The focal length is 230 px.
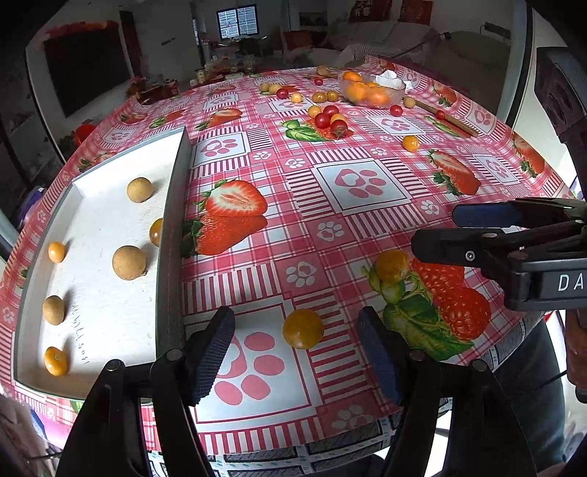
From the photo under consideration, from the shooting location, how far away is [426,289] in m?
0.130

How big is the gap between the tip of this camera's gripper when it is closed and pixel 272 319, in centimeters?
1.5

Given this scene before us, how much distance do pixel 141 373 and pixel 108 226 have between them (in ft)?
0.638

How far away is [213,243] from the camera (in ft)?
0.524

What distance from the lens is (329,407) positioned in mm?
93

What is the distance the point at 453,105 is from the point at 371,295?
49.9 centimetres

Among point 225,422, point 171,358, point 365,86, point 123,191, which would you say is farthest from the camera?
point 365,86

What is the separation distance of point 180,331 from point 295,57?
11.530 feet

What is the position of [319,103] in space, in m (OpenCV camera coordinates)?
(0.042, -0.257, 0.332)

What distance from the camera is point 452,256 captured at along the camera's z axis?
0.304ft

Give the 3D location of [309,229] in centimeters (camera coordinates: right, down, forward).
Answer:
(1.0, -1.5, 16.4)

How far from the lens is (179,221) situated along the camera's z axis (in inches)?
6.49

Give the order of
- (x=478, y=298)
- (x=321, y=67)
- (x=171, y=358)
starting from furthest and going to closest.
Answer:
(x=321, y=67)
(x=478, y=298)
(x=171, y=358)

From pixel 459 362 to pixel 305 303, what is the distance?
10.3cm

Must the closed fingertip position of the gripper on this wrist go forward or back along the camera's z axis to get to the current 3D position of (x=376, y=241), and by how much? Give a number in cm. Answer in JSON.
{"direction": "forward", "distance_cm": 2.4}

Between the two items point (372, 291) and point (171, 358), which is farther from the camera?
point (372, 291)

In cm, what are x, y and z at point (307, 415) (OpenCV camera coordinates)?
(0.6, 8.1, 9.1)

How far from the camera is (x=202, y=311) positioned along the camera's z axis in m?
0.130

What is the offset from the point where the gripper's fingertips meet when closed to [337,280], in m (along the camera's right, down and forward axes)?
(0.026, -0.016, 0.008)

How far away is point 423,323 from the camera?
0.382 feet

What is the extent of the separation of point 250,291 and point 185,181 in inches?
5.68

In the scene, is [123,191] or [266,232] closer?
[266,232]

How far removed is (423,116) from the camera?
12.11 inches

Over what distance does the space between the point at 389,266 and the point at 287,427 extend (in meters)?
0.107

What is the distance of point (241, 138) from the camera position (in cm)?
26.0

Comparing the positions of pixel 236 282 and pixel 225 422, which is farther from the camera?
pixel 236 282

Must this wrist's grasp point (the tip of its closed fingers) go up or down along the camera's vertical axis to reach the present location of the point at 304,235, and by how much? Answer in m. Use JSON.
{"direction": "up", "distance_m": 0.046}
